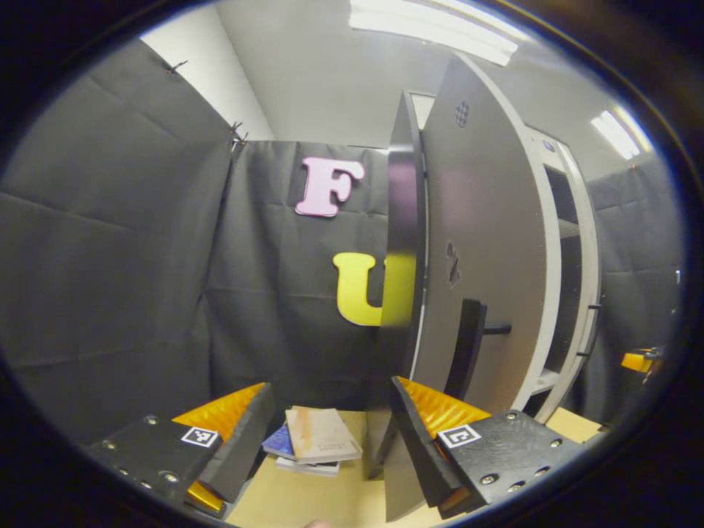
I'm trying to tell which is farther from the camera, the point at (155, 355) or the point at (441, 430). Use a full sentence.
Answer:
Of the point at (155, 355) and the point at (441, 430), the more remote from the camera is the point at (155, 355).
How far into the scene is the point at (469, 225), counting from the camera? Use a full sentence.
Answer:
The point at (469, 225) appears at a camera distance of 10.6 inches.
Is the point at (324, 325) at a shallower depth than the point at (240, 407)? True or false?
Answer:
false
